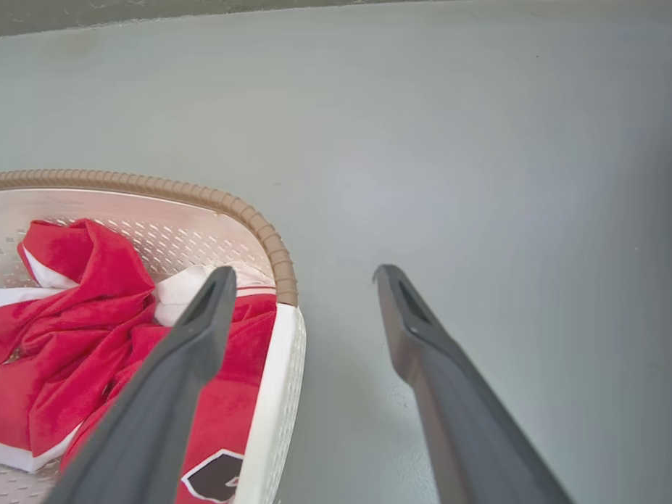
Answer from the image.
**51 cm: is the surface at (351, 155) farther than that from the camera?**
nope

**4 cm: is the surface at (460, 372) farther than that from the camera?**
yep

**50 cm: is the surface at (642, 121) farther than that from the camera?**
nope

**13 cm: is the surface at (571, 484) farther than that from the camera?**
yep

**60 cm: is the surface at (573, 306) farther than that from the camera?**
nope

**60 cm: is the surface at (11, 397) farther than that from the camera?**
nope

